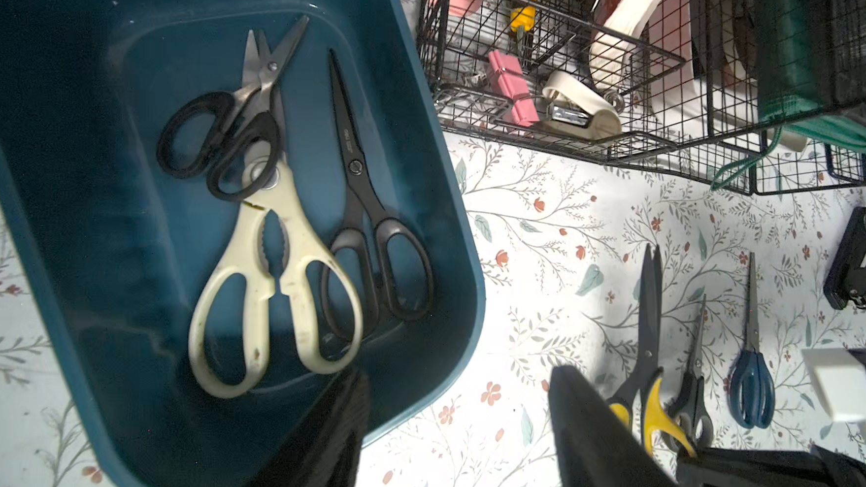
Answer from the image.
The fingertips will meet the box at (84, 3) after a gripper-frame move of eighteen centimetres left, nine centimetres up and twelve centimetres forward.
